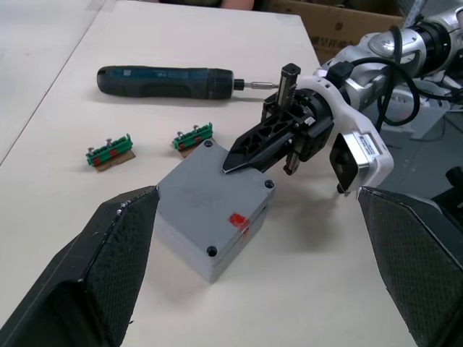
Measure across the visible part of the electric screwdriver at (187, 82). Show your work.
Physical size ≈ 3.7 cm
Edges: (187, 97), (188, 68)
Size in the image = √((188 - 187)² + (97 - 68)²) = 29 px
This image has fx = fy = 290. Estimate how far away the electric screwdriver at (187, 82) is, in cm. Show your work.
Distance from the camera = focal length × physical size / size in the image = 290 × 3.7 / 29 = 37.0 cm
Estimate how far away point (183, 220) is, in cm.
19.4
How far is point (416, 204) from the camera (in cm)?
7.5
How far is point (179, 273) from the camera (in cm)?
23.9
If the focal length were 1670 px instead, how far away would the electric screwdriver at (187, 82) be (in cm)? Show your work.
Distance from the camera = focal length × physical size / size in the image = 1670 × 3.7 / 29 = 213.1 cm
